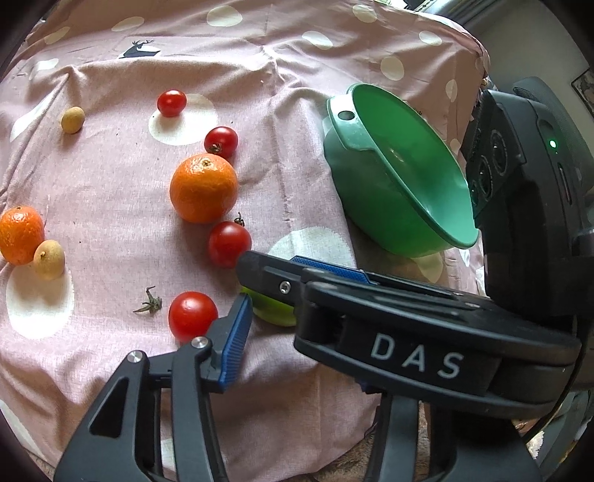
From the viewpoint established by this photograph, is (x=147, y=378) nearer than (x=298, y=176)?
Yes

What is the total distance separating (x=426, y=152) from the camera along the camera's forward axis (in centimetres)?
27.2

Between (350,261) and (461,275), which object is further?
(461,275)

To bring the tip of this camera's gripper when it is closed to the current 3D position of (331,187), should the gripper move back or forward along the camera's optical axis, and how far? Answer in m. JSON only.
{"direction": "forward", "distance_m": 0.040}

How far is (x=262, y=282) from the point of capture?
10.1cm

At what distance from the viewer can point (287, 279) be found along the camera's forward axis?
91 millimetres

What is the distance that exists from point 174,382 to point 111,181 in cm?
15.8

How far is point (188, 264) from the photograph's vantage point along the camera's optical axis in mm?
135

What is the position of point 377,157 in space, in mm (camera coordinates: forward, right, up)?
(139, 54, 57)

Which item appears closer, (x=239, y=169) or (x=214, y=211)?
(x=214, y=211)

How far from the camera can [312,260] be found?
0.136 meters

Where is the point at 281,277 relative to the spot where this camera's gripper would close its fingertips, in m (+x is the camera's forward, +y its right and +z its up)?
(-0.037, -0.006, 0.020)

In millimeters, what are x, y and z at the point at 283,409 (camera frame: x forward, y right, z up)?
(118, -9, -108)

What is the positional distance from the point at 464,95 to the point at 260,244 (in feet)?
2.340

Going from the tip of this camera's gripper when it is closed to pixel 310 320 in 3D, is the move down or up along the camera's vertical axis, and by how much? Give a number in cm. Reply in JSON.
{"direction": "up", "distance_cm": 1.7}

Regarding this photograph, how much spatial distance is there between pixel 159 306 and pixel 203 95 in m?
0.201

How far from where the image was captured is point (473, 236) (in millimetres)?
185

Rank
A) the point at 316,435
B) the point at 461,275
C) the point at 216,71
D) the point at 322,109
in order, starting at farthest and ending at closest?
1. the point at 461,275
2. the point at 322,109
3. the point at 216,71
4. the point at 316,435

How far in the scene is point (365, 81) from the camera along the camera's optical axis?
39.5cm

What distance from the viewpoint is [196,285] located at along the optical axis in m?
0.133

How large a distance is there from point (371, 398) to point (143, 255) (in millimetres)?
205

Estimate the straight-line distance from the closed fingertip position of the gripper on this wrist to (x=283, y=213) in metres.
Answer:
0.073

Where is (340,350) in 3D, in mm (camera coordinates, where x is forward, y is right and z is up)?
(45, 9, -23)

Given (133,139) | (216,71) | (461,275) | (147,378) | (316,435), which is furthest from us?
(461,275)

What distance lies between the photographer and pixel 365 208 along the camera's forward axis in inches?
6.96

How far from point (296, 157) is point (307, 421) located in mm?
204

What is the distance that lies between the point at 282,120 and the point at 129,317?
20.0 centimetres
